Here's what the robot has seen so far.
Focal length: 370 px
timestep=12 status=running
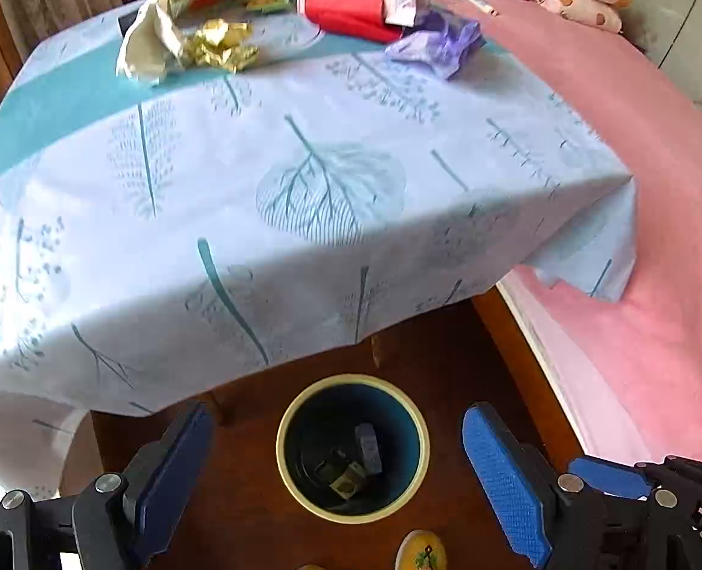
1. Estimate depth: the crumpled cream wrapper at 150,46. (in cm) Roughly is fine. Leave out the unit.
25
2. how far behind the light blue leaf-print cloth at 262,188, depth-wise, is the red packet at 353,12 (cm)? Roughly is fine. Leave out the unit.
9
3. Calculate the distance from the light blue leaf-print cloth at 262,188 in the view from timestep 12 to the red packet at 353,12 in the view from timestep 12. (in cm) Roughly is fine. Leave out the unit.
24
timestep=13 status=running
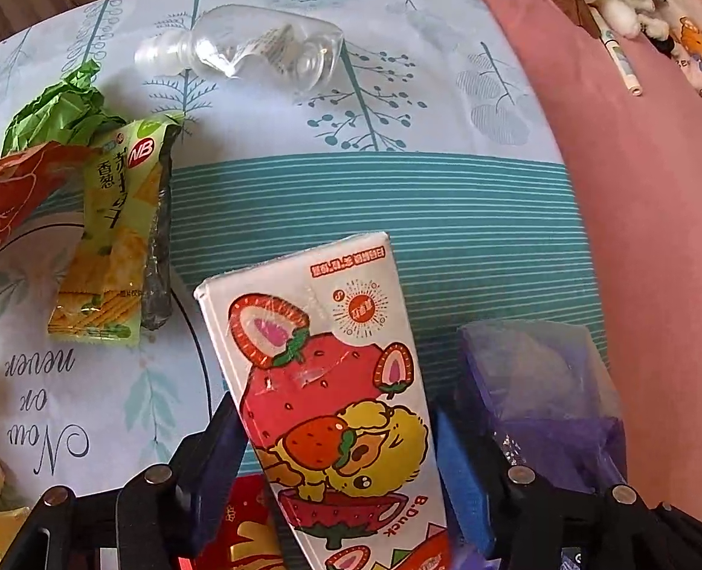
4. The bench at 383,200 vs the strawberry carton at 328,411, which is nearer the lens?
strawberry carton
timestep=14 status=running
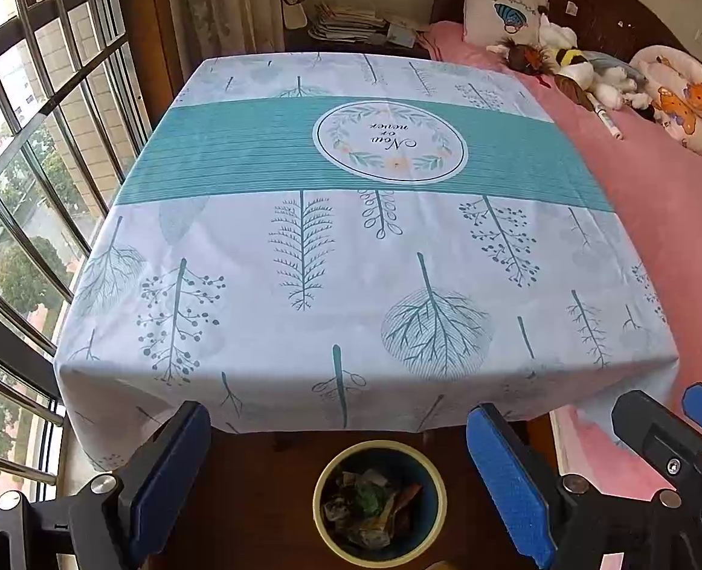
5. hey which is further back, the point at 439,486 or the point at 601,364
point at 439,486
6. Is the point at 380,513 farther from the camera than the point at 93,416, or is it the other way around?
point at 380,513
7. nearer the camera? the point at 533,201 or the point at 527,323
point at 527,323
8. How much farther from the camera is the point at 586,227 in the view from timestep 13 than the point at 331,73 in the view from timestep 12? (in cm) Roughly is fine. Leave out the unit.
7
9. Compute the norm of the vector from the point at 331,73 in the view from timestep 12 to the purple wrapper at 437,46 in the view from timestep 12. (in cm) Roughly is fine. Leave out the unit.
10
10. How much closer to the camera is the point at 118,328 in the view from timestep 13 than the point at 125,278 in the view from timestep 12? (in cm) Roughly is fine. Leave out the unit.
5
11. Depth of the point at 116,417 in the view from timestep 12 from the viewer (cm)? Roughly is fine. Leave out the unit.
68
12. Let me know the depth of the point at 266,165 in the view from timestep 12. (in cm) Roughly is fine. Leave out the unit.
23
